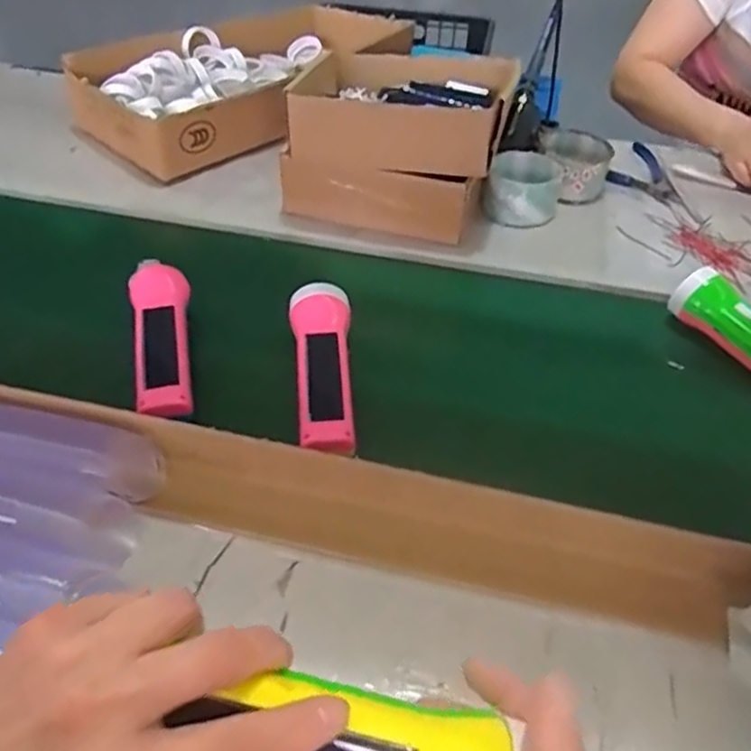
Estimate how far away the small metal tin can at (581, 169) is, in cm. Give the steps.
Opposite edges: (577, 129), (577, 204)
Real size ≈ 8.8 cm
Size in pixels = 204 - 129 = 75 px
Focal length ≈ 680 px
Depth = focal length · real size / size in pixels = 680 · 8.8 / 75 = 79.8 cm
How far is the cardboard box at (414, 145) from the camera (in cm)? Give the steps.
Opposite edges: (280, 154), (494, 153)
Real size ≈ 24.0 cm
Size in pixels = √((494 - 280)² + (154 - 153)²) = 214 px
Depth = focal length · real size / size in pixels = 680 · 24.0 / 214 = 76.3 cm
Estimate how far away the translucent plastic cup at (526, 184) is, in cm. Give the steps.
Opposite edges: (483, 189), (560, 189)
Real size ≈ 8.7 cm
Size in pixels = 560 - 483 = 77 px
Depth = focal length · real size / size in pixels = 680 · 8.7 / 77 = 76.8 cm
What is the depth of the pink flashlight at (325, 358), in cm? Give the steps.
Opposite edges: (319, 282), (324, 451)
Real size ≈ 14.1 cm
Size in pixels = √((324 - 319)² + (451 - 282)²) = 169 px
Depth = focal length · real size / size in pixels = 680 · 14.1 / 169 = 56.7 cm
